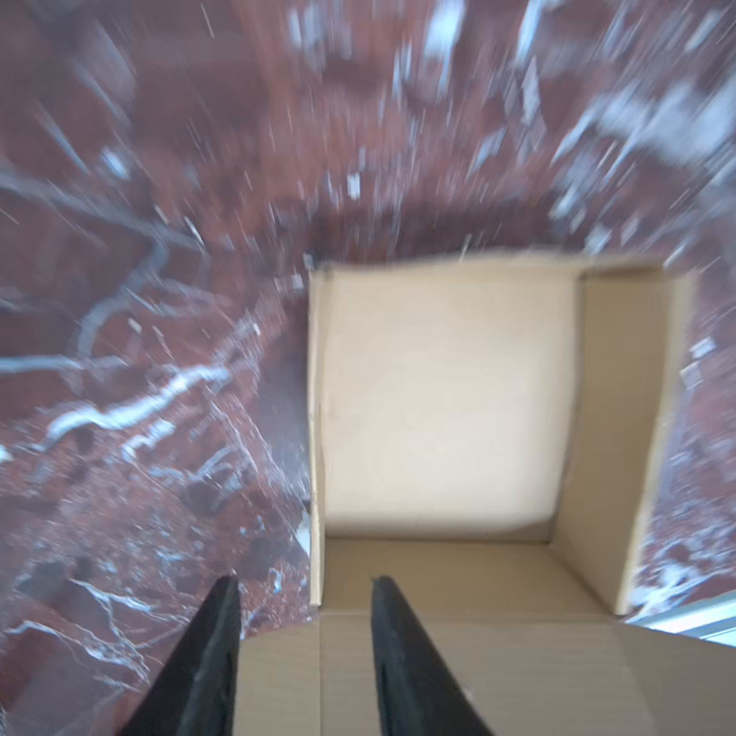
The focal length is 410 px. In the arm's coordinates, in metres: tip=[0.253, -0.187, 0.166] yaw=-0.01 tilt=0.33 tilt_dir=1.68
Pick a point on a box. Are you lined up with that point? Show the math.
Box: at (494, 369)
Where the gripper would land: (312, 425)
Offset right in the picture ≈ 0.100 m
Offset up in the picture ≈ 0.030 m
Picture right, in the arm's axes = (cos(yaw), sin(yaw)) = (cos(-0.01), sin(-0.01)) = (1.000, -0.010)
Picture up, in the arm's axes = (-sin(yaw), cos(yaw)) = (0.010, 1.000)
Move = offset right × picture right + offset up × picture up = 0.100 × (1.000, -0.010) + 0.030 × (0.010, 1.000) = (0.100, 0.029) m
New position = tip + move = (0.253, -0.187) + (0.100, 0.029) = (0.353, -0.158) m
Length of the move = √(0.100² + 0.029²) = 0.104 m
Lined up (within 0.02 m)? 0.104 ≥ 0.02, so no
